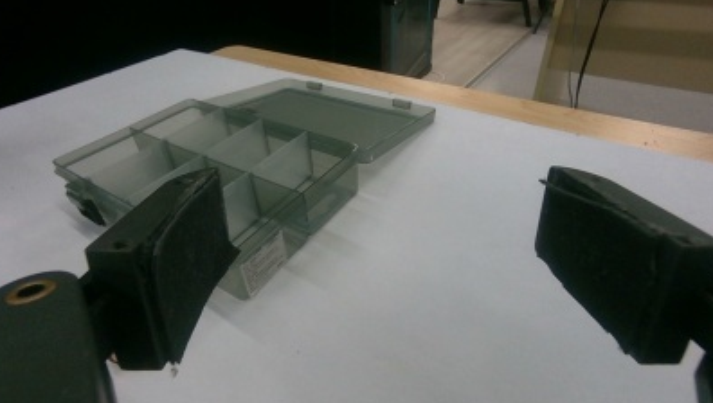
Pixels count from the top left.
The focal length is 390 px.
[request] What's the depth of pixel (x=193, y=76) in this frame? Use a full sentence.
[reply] Pixel (x=193, y=76) sits 21.4 inches from the camera.
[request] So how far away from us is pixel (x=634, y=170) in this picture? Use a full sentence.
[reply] Along the camera's viewing axis, pixel (x=634, y=170) is 12.6 inches out.
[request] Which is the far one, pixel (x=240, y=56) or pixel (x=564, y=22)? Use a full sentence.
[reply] Between pixel (x=564, y=22) and pixel (x=240, y=56), the one that lies farther from the camera is pixel (x=564, y=22).
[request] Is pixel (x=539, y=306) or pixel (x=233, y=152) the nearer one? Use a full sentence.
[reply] Of pixel (x=539, y=306) and pixel (x=233, y=152), the lower depth value goes to pixel (x=539, y=306).
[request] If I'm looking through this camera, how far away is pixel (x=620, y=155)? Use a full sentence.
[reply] Pixel (x=620, y=155) lies at roughly 13.3 inches from the camera.
